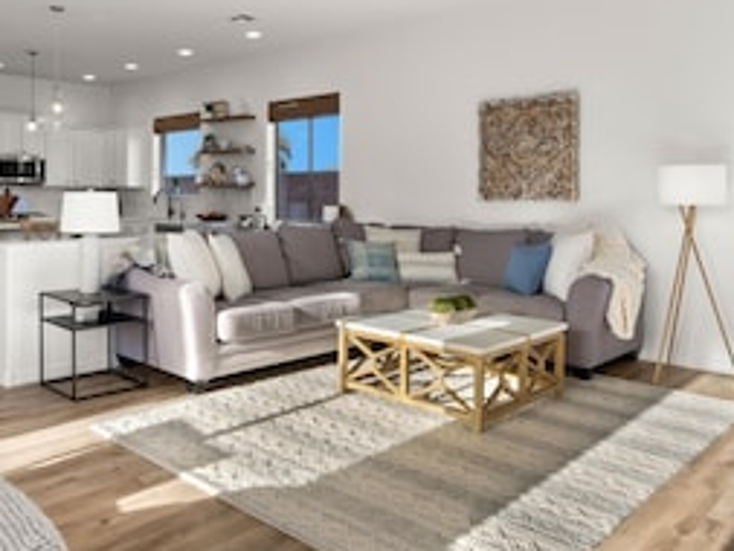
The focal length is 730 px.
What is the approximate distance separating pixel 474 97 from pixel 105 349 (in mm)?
3577

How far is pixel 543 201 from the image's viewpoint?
5.80 meters

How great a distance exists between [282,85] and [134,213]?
3.48 meters

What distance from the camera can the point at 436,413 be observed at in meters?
3.94

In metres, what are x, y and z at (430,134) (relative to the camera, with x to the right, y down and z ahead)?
(0.52, -1.26, 6.44)

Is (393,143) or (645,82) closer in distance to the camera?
(645,82)

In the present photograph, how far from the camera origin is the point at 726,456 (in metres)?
3.55

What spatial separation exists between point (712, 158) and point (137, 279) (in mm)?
3765

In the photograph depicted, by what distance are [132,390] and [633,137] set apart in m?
3.78

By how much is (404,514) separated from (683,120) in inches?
141

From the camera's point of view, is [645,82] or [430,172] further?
[430,172]

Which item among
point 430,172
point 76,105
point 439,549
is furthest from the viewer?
point 76,105

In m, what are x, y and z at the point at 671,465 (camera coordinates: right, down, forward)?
(1.25, 0.78, 3.38)

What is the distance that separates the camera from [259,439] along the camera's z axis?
11.3 ft

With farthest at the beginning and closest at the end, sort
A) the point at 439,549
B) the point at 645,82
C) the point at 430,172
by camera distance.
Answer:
the point at 430,172, the point at 645,82, the point at 439,549

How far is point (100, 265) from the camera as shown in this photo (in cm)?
452

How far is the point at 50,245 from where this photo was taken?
4351mm

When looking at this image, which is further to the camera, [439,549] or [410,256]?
[410,256]

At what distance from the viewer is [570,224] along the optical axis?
18.7 feet

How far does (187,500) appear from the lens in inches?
111

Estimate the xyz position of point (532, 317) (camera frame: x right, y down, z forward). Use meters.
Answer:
(0.99, 0.24, 4.76)

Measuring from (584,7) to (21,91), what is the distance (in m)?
7.07

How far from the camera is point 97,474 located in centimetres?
301
